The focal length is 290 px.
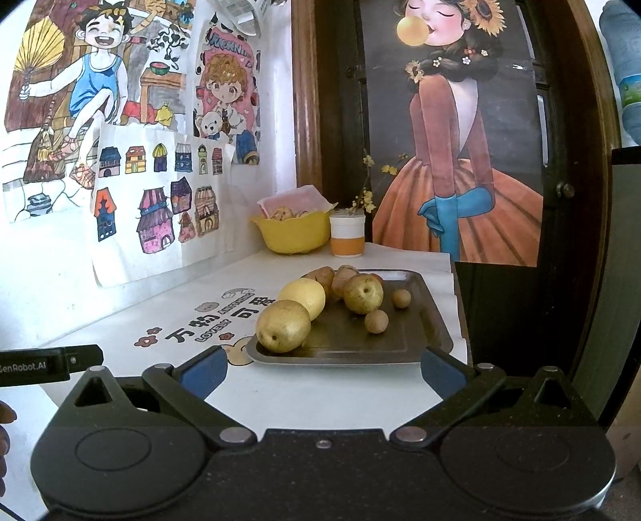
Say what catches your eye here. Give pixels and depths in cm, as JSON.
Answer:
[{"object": "tray", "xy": [424, 320], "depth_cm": 34.9}]

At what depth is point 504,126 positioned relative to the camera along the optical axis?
75.0cm

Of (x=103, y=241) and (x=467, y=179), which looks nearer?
(x=103, y=241)

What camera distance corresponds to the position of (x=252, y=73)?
0.665 meters

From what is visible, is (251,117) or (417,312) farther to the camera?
(251,117)

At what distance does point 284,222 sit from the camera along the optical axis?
2.167 ft

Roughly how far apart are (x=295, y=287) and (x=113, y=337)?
25.7 centimetres

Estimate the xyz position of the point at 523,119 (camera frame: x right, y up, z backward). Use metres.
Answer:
(0.652, 0.508, -0.716)

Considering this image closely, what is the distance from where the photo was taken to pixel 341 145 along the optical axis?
0.967 meters

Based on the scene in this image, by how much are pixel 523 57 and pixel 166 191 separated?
1.134 metres

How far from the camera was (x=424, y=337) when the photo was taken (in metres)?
0.312

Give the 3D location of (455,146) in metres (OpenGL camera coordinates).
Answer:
(0.424, 0.412, -0.834)

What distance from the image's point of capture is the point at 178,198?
0.497 meters

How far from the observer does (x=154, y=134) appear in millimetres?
424

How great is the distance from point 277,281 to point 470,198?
694 mm

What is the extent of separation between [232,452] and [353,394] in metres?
0.204

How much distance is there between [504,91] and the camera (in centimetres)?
70.9

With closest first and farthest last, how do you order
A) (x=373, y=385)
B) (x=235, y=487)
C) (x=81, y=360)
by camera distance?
(x=235, y=487)
(x=81, y=360)
(x=373, y=385)
